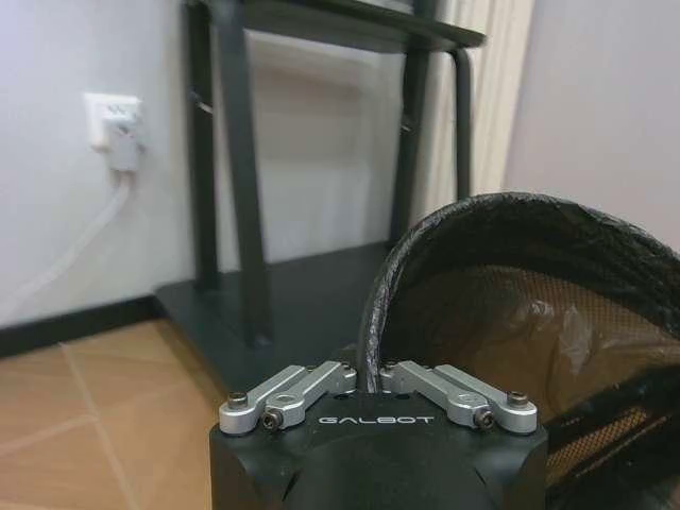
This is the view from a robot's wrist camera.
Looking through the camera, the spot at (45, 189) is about 26.6 in away.
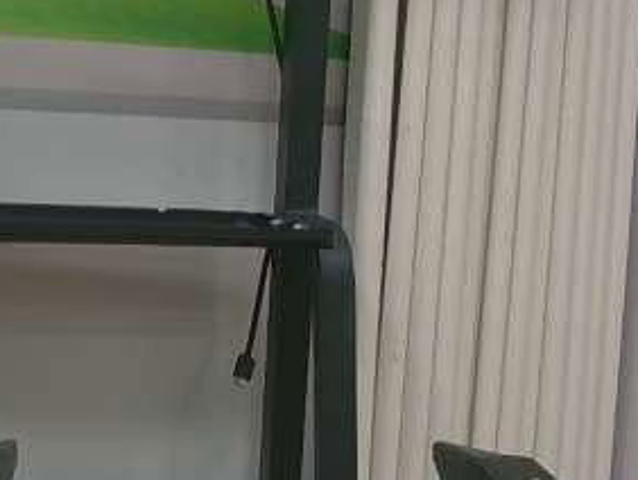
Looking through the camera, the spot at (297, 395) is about 40.3 in away.
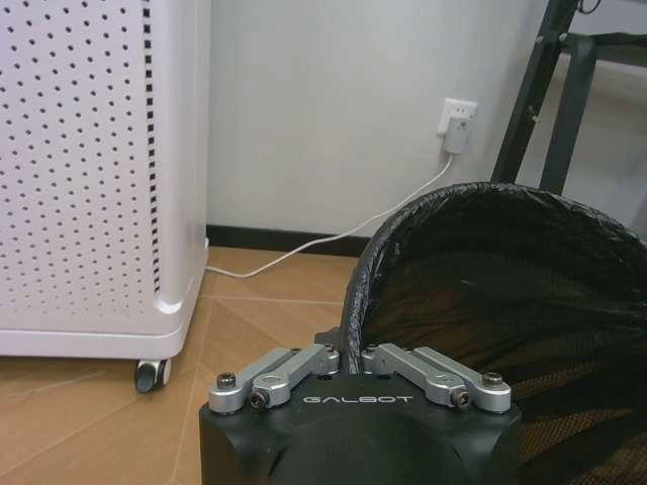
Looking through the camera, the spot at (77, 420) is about 20.6 in away.
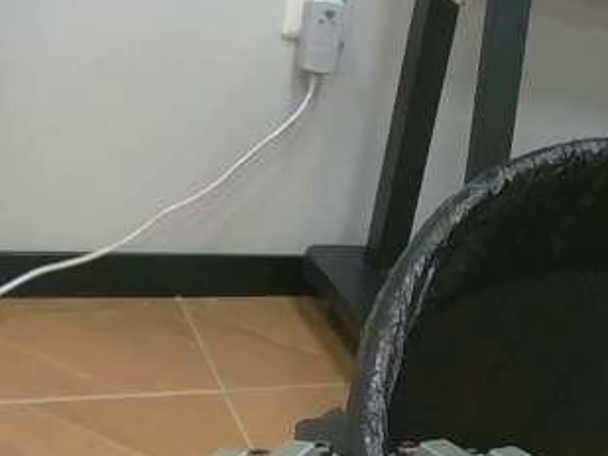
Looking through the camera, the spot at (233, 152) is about 38.9 in away.
